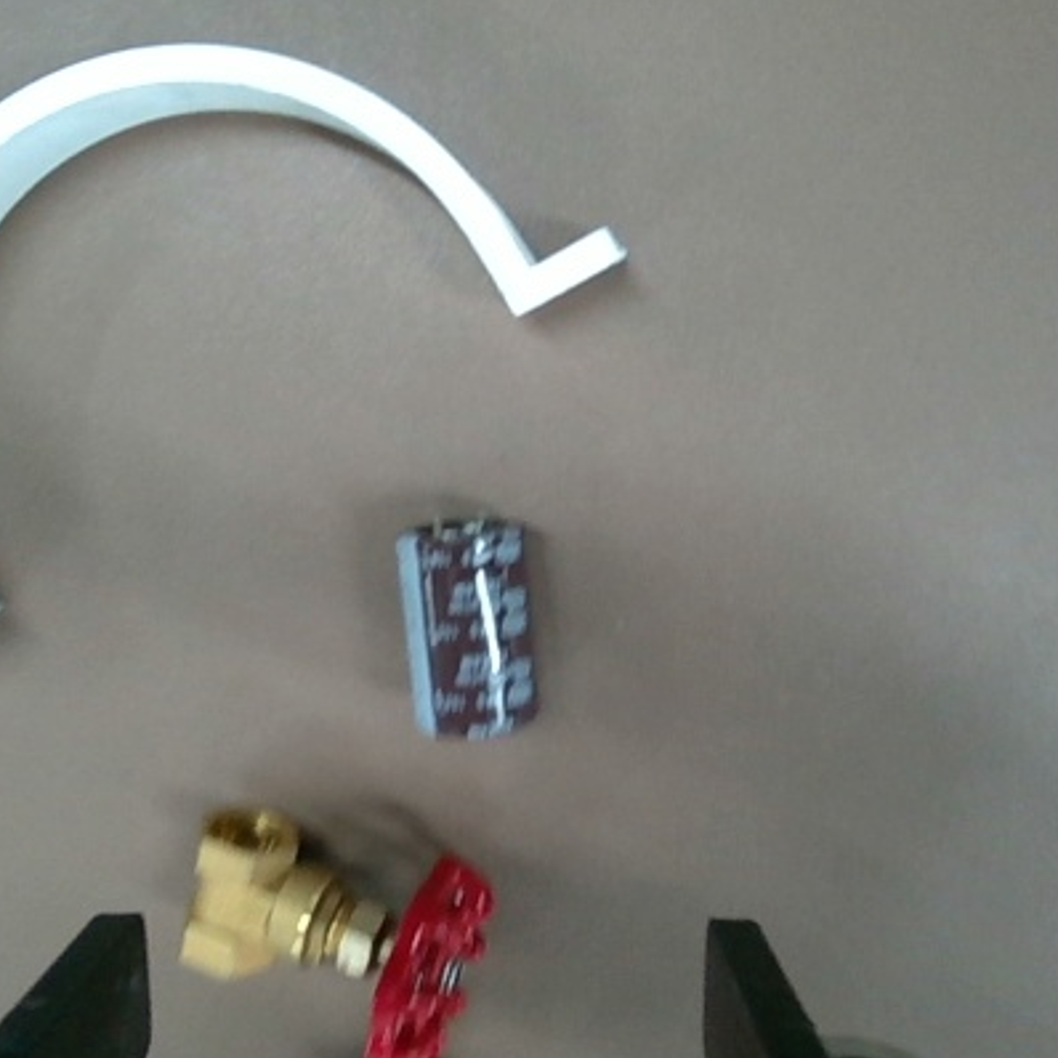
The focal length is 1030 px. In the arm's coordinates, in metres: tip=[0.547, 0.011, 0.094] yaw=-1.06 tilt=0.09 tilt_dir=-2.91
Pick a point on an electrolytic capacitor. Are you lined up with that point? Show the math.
Electrolytic capacitor: pixel (461, 570)
Going straight down, the gripper lands at: (459, 767)
Gap right in the image ≈ 0.004 m
Gap up in the image ≈ 0.055 m
Image right, in the arm's axes = (cos(yaw), sin(yaw)) = (cos(-1.06), sin(-1.06)) = (0.489, -0.872)
Image up, in the arm's axes = (-sin(yaw), cos(yaw)) = (0.872, 0.489)
Move = gap right × image right + gap up × image up = 0.004 × (0.489, -0.872) + 0.055 × (0.872, 0.489) = (0.050, 0.023) m
Goal = tip + move = (0.547, 0.011) + (0.050, 0.023) = (0.597, 0.034) m
Length of the move = √(0.050² + 0.023²) = 0.055 m
Lined up (within 0.02 m)? 0.055 ≥ 0.02, so no
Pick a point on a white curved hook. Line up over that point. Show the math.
White curved hook: pixel (70, 110)
Going straight down, the gripper lands at: (459, 767)
Gap right in the image ≈ -0.077 m
Gap up in the image ≈ 0.155 m
Image right, in the arm's axes = (cos(yaw), sin(yaw)) = (cos(-1.06), sin(-1.06)) = (0.489, -0.872)
Image up, in the arm's axes = (-sin(yaw), cos(yaw)) = (0.872, 0.489)
Move = gap right × image right + gap up × image up = -0.077 × (0.489, -0.872) + 0.155 × (0.872, 0.489) = (0.098, 0.143) m
Goal = tip + move = (0.547, 0.011) + (0.098, 0.143) = (0.645, 0.154) m
Length of the move = √(0.098² + 0.143²) = 0.173 m
Lined up before the move (within 0.02 m)? 0.173 ≥ 0.02, so no
